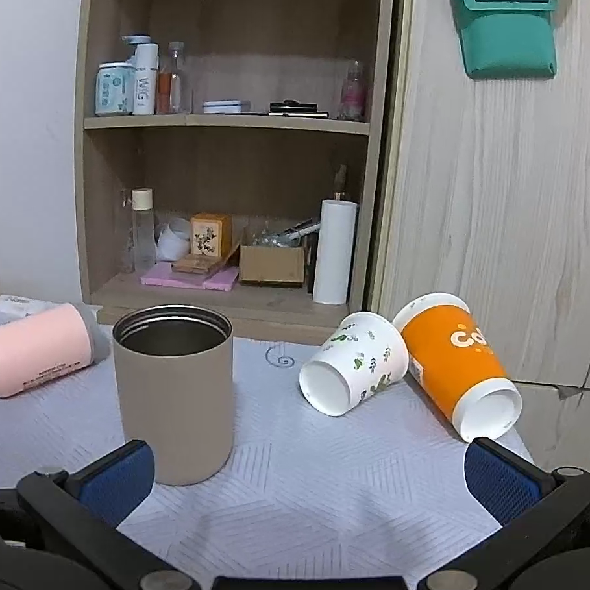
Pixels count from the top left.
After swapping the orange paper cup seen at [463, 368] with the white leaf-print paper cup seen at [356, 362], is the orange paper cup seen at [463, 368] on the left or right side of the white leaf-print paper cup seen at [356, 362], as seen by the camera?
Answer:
left
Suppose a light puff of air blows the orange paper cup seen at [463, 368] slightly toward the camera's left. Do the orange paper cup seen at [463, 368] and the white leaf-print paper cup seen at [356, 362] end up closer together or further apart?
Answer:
closer together
